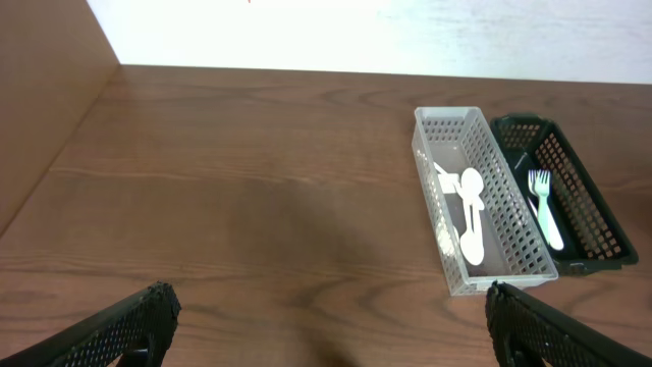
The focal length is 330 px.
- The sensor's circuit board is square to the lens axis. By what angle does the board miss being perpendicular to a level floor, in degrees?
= 53
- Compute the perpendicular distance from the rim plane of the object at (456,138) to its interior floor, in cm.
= 8.8
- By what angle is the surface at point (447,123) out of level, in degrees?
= 84
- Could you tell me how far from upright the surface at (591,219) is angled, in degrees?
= 5
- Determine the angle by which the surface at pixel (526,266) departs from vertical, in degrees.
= 3
